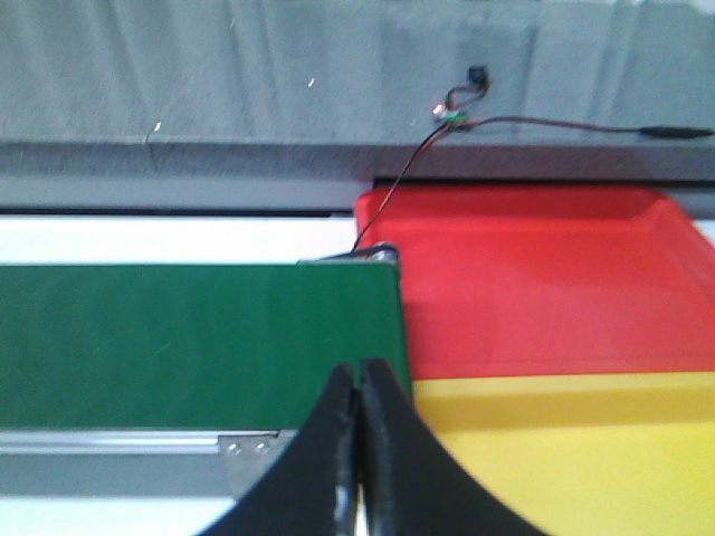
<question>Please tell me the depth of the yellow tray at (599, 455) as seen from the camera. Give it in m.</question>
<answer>around 0.370 meters</answer>
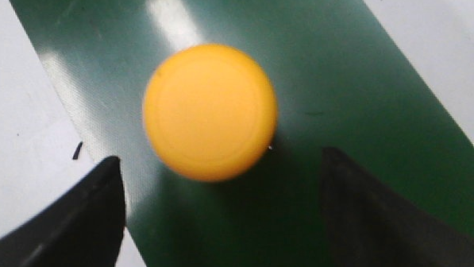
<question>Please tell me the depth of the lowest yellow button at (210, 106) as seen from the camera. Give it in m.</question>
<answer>around 0.068 meters</answer>
